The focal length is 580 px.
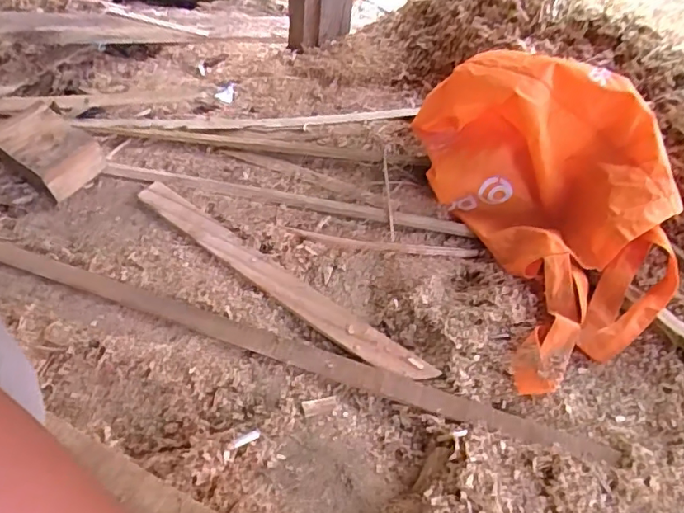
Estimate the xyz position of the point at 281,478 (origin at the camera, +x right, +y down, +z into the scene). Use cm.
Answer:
(-5.2, 19.2, 49.9)

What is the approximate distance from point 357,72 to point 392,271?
38.7cm

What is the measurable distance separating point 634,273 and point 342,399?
35.7 centimetres

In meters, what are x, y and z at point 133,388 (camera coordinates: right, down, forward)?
(-0.195, 0.123, 0.541)

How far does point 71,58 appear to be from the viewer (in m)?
0.96

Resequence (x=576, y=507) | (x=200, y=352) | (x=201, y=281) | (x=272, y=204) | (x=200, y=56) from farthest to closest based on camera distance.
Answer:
(x=200, y=56), (x=272, y=204), (x=201, y=281), (x=200, y=352), (x=576, y=507)

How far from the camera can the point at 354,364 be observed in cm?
56.9

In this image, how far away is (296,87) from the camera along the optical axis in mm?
914

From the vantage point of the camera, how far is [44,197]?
72.9cm

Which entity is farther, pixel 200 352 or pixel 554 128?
pixel 554 128

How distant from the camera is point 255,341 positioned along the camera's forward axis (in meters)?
0.59

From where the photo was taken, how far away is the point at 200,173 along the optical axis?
782 mm

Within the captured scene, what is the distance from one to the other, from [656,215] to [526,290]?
167 millimetres

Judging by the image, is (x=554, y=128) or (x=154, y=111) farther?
(x=154, y=111)

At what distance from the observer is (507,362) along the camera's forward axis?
59.1 cm

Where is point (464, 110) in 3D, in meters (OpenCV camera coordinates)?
(0.152, -0.181, 0.715)

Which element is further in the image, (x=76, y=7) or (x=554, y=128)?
(x=76, y=7)

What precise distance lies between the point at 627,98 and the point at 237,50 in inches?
27.02

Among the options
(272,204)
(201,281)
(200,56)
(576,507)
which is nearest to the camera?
(576,507)

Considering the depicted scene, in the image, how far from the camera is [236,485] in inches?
19.12

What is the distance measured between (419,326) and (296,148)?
0.34 metres

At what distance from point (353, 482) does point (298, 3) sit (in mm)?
816

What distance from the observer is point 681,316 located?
62.5 cm
